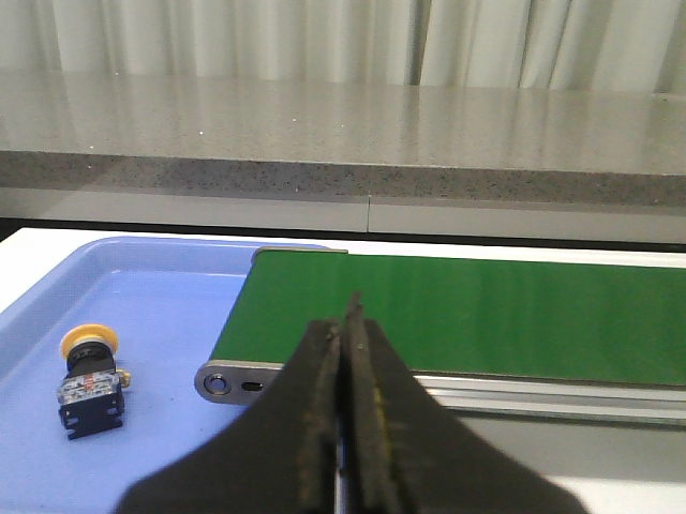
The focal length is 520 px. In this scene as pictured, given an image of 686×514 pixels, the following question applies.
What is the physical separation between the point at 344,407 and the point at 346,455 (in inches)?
0.50

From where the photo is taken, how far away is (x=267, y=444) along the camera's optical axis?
0.069 metres

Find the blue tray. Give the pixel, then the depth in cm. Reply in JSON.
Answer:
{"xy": [173, 322], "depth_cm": 45.8}

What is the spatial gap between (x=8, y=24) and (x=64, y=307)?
3.056 ft

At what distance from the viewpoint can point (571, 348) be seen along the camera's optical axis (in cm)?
32.7

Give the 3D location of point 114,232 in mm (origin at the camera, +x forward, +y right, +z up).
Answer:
(625, -272, 0)

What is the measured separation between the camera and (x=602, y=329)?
34.8cm

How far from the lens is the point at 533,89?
1125 mm

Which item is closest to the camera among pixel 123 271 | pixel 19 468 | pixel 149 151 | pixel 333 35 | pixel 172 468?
pixel 172 468

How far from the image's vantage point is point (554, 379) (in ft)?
0.996

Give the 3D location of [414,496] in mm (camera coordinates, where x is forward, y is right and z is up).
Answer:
(59, 8, -29)

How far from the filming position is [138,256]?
536 mm

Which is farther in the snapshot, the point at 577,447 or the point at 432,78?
the point at 432,78

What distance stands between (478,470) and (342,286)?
1.080 ft

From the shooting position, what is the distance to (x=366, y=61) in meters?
1.148

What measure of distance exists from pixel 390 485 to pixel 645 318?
1.177ft

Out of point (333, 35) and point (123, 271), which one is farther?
point (333, 35)

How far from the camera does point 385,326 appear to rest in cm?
34.6

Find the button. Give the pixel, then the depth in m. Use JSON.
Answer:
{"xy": [89, 367], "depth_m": 0.356}
